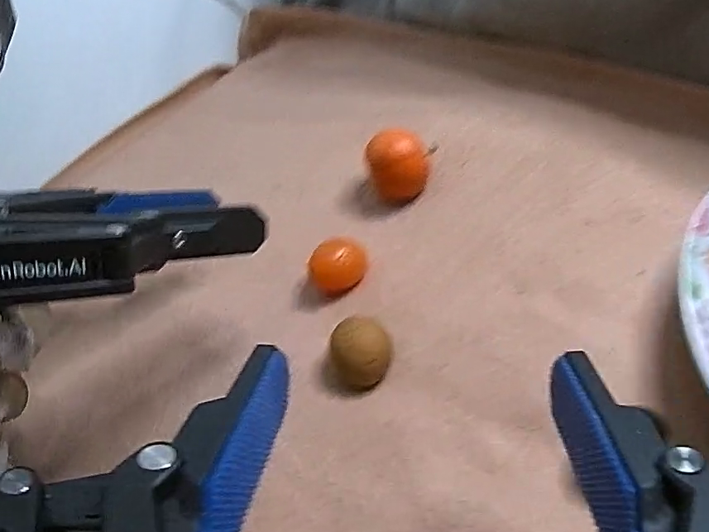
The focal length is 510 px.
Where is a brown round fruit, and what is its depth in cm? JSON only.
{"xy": [361, 352], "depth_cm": 18.6}
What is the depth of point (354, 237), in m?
0.256
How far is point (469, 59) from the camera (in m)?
0.351
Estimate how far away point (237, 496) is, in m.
0.078
